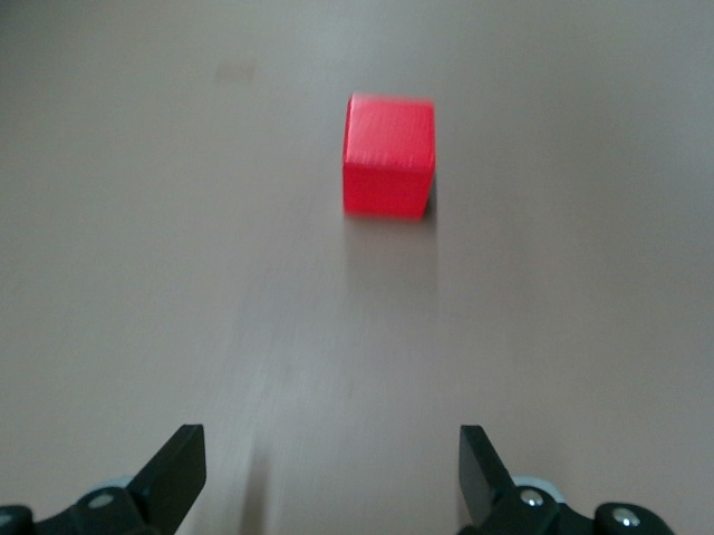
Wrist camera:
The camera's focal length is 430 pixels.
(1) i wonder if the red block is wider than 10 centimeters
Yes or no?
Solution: No.
